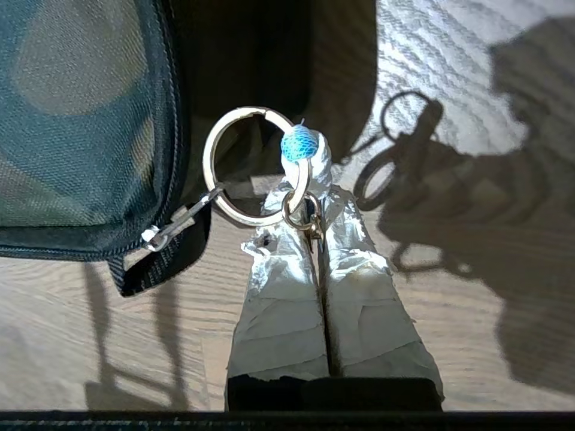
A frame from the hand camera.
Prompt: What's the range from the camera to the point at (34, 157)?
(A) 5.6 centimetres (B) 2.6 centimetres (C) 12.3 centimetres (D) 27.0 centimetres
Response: (C) 12.3 centimetres

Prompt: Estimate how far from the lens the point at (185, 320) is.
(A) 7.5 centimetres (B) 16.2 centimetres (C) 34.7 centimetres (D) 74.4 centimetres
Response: (C) 34.7 centimetres

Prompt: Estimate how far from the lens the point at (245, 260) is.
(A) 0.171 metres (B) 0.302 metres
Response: (B) 0.302 metres

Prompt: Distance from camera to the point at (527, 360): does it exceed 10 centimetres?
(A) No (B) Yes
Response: (B) Yes

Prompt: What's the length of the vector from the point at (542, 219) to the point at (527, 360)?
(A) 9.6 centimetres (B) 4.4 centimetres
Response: (A) 9.6 centimetres

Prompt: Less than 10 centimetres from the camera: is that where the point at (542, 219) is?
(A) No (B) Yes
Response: (A) No

